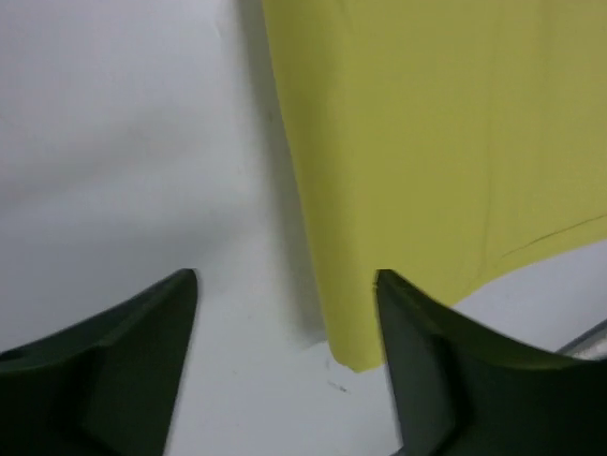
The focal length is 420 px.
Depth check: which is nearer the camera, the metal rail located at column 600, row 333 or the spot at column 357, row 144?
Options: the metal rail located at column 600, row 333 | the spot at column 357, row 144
the spot at column 357, row 144
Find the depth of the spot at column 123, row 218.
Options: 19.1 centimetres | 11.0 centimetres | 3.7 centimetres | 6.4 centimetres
19.1 centimetres
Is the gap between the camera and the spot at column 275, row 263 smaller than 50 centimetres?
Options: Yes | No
Yes
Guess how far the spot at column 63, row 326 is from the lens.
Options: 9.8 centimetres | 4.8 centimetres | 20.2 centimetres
20.2 centimetres
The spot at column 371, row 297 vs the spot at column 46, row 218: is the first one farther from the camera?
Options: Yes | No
Yes
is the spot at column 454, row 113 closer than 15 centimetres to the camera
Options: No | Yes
No
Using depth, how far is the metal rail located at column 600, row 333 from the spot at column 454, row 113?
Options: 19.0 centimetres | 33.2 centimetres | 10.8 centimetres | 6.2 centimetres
33.2 centimetres
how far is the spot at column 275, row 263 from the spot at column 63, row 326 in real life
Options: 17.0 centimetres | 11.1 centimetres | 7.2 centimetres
11.1 centimetres
